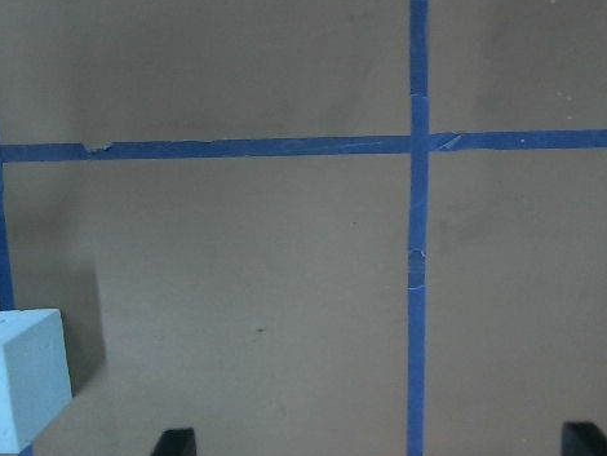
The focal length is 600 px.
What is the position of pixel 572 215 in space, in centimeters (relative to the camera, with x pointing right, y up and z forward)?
(15.3, 0.7, 33.1)

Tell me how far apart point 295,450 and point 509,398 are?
135mm

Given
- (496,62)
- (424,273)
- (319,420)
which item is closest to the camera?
(496,62)

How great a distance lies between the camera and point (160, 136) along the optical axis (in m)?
0.341

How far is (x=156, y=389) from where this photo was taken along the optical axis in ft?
1.221

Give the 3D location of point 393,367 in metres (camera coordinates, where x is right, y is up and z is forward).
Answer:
(0.054, -0.084, 0.358)

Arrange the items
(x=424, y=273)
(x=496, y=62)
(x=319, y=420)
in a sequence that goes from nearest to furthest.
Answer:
(x=496, y=62), (x=424, y=273), (x=319, y=420)

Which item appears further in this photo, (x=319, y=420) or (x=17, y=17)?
(x=319, y=420)

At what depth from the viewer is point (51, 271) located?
1.188 feet

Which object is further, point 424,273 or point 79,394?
point 79,394

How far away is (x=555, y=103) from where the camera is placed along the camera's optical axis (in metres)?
0.320

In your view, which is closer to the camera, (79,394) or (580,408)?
(580,408)

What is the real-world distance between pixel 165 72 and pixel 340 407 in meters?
0.221

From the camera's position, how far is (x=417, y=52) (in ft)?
1.051

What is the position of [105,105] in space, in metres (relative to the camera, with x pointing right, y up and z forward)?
(-0.111, 0.069, 0.340)

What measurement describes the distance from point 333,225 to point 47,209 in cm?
16.7

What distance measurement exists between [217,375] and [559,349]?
20.6 centimetres

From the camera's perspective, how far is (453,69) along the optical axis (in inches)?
12.62

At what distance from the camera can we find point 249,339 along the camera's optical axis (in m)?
0.361

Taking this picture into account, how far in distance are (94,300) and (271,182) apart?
128 millimetres

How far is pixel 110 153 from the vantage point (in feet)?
1.132

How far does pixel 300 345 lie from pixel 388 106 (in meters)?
0.149

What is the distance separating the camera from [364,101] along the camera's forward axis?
12.91 inches
